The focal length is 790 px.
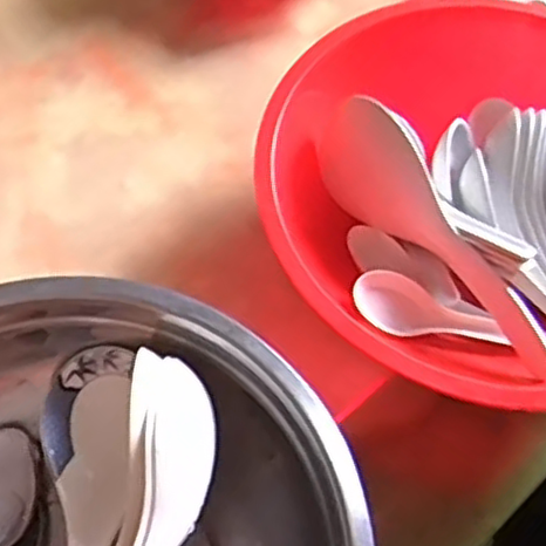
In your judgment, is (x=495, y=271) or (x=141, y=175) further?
(x=141, y=175)

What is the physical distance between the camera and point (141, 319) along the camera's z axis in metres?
0.381

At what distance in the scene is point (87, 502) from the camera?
0.371m

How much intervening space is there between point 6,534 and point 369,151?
0.270 meters

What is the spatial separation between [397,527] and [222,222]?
19.9cm

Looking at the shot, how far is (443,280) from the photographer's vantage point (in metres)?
0.444

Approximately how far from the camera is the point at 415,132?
46.8 centimetres

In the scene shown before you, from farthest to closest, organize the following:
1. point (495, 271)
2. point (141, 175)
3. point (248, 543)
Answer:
point (141, 175), point (495, 271), point (248, 543)

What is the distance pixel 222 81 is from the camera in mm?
530

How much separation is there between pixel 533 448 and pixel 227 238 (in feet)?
0.682

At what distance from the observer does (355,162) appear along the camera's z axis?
44.6 centimetres

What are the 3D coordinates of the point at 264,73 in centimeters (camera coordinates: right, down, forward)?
(-0.5, -13.2, 52.8)

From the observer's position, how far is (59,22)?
55.0 centimetres

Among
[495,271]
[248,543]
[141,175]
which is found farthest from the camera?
[141,175]

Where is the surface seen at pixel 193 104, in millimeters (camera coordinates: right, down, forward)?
(-51, -109, 517)

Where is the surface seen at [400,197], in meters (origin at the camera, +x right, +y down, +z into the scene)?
(0.070, -0.041, 0.431)

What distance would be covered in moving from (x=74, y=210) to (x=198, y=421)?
17.6 cm

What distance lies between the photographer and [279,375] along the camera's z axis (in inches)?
14.21

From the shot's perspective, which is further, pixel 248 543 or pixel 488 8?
pixel 488 8

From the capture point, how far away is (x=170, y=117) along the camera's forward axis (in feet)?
1.675

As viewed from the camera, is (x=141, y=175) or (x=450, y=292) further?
(x=141, y=175)

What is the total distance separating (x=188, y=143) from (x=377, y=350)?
0.679ft

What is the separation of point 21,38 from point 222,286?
0.235 meters
